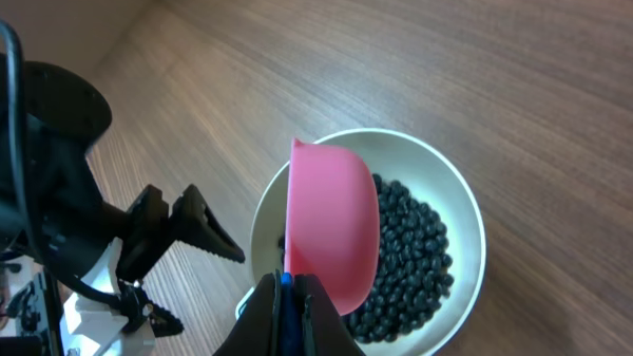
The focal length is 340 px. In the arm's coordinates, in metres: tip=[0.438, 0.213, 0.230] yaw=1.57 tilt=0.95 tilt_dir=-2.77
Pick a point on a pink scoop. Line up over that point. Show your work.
Pink scoop: at (331, 208)
Spot straight below the gripper: (407, 311)
Error right in the picture ~ 0.006 m, after correcting for the viewing angle (in raw pixels, the point is left of the landing spot)
Error up in the picture ~ 0.028 m
Picture right, in the arm's axes = (cos(yaw), sin(yaw)) = (cos(1.57), sin(1.57)) = (0.001, 1.000)
Picture up, in the arm's axes = (-sin(yaw), cos(yaw)) = (-1.000, 0.001)
Move = error right * picture right + error up * picture up = 0.006 * (0.001, 1.000) + 0.028 * (-1.000, 0.001) = (-0.028, 0.006) m
New position = tip + move = (0.438, 0.213) + (-0.028, 0.006) = (0.410, 0.219) m
Length of the move = sqrt((-0.028)**2 + 0.006**2) = 0.029 m
Lined up before moving (within 0.02 m)? 0.029 >= 0.02, so no
